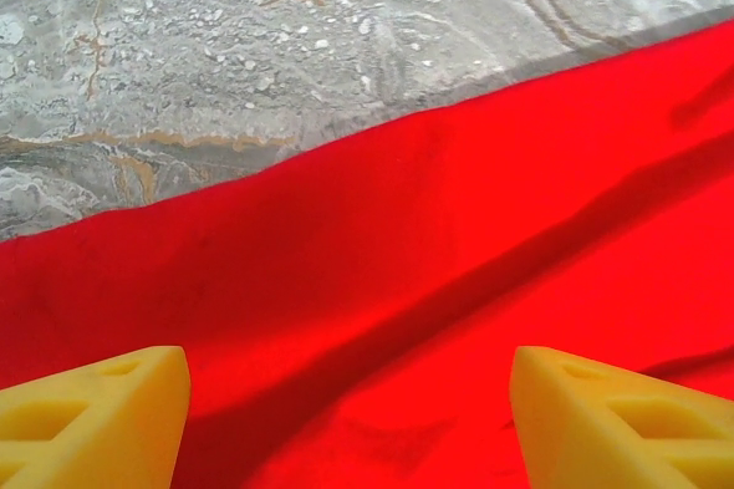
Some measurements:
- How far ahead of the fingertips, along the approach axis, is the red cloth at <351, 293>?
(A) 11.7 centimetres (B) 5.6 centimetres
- B
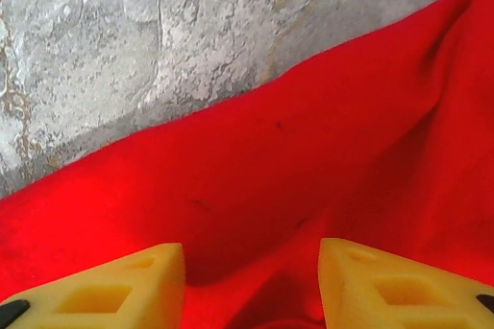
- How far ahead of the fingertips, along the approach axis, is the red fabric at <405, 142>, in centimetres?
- 1.0 centimetres
